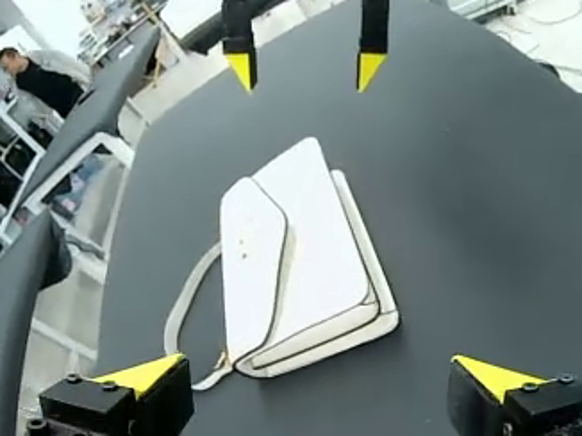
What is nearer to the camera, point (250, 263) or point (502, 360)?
point (502, 360)

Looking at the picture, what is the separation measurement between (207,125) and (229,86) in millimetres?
130

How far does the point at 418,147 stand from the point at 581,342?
0.847 ft

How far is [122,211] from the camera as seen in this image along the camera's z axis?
686 mm

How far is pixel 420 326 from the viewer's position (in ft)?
0.893

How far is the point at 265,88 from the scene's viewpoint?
666 mm

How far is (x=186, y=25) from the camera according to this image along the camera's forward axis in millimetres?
1457

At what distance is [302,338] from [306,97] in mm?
411

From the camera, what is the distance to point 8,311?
807mm

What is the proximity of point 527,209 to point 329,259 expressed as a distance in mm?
176

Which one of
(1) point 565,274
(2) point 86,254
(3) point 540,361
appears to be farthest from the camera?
(2) point 86,254

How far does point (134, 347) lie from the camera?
1.427 ft

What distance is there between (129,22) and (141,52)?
3.507m

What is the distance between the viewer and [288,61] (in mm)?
693

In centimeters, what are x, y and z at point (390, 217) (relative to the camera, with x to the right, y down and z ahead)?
(9.4, -0.1, 35.1)

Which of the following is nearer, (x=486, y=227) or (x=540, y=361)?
(x=540, y=361)

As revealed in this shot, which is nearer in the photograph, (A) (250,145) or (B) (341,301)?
(B) (341,301)

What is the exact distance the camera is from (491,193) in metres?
0.304

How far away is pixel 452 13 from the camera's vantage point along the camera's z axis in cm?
52.5

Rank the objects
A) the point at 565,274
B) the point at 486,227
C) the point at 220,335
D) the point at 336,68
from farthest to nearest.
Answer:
the point at 336,68 → the point at 220,335 → the point at 486,227 → the point at 565,274

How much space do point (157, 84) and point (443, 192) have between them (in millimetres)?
4696

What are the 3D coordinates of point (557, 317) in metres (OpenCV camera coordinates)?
(0.190, 0.070, 0.215)

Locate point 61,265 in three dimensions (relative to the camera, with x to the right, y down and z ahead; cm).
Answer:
(-77.2, 15.0, 109.4)
